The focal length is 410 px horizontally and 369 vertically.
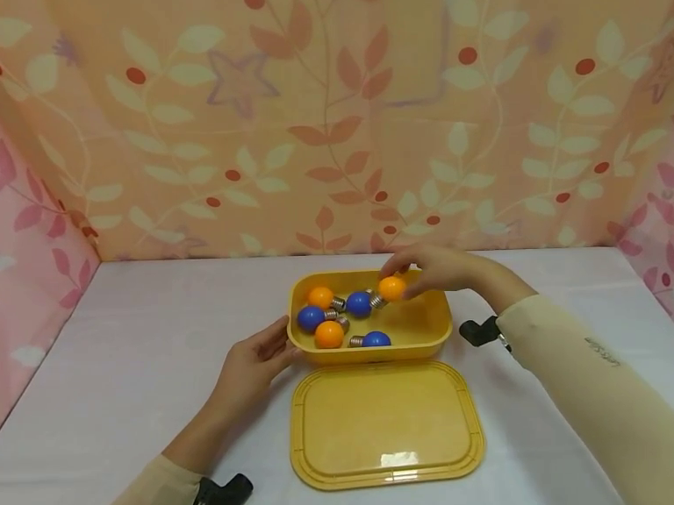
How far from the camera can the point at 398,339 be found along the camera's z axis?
26.28 inches

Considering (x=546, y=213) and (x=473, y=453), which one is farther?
(x=546, y=213)

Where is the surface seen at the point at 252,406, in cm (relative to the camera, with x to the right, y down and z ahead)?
(-10.5, 21.3, 53.6)

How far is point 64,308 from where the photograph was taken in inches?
27.82

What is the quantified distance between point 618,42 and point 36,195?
86.7 cm

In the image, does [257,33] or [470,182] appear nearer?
[257,33]

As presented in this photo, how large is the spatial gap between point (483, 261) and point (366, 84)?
1.022 feet

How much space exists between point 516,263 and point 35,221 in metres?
0.809

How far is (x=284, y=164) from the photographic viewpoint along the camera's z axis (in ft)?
2.142

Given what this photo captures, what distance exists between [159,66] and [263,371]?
1.507 feet

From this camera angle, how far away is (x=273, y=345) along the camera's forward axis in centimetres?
59.9

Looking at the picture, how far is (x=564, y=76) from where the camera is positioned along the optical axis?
0.548m

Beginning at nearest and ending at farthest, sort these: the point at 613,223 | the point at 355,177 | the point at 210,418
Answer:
1. the point at 210,418
2. the point at 355,177
3. the point at 613,223

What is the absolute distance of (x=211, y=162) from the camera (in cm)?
65.1

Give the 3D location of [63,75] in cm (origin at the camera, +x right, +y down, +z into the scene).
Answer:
(-35.8, -25.8, 54.0)

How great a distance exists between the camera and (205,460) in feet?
1.632

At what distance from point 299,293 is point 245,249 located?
0.182 metres

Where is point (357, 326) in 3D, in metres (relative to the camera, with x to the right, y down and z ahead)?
(0.034, 0.134, 0.683)

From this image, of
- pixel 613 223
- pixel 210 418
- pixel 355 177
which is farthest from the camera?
pixel 613 223

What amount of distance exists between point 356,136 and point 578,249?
0.516 meters

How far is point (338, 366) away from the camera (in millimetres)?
620

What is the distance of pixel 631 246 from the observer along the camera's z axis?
756 millimetres

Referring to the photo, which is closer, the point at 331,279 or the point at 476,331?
the point at 476,331
